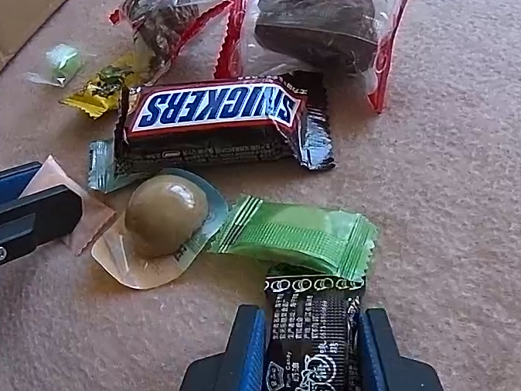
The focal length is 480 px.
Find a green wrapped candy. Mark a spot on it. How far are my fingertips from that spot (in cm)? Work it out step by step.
Where the fingertips would meet: at (307, 334), depth ≈ 12.9 cm
Green wrapped candy: at (302, 234), depth ≈ 13.9 cm
Ahead = object depth - fingertip depth = 13.9 - 12.9 = 1.0 cm
Right of the fingertips ≈ -0.1 cm
Down from the fingertips ≈ -2.7 cm
Total distance = sqrt(ahead^2 + right^2 + down^2) = sqrt(1.0^2 + (-0.1)^2 + (-2.7)^2) = 2.9 cm
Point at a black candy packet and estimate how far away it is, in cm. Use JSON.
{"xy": [311, 366], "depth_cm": 11.2}
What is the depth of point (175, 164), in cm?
15.9
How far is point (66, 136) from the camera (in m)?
0.190
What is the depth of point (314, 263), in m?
0.133
